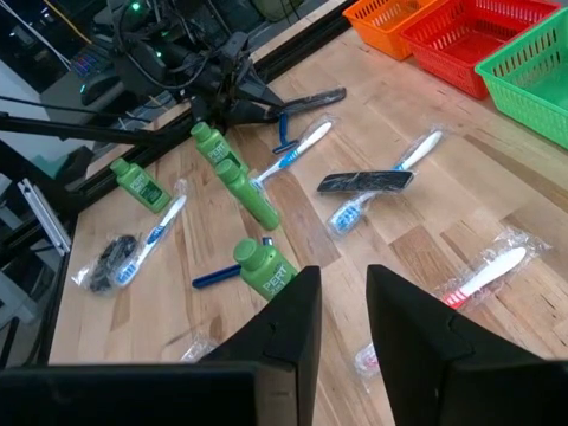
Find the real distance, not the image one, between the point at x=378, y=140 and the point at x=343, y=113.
~9.7 centimeters

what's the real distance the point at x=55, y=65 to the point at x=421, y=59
It comes to 379.6 centimeters.

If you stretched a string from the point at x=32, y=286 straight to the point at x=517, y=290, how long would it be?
Estimated: 160.9 centimeters.

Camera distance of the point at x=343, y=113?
About 54.4 centimeters.

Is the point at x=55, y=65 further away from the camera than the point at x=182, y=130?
Yep.

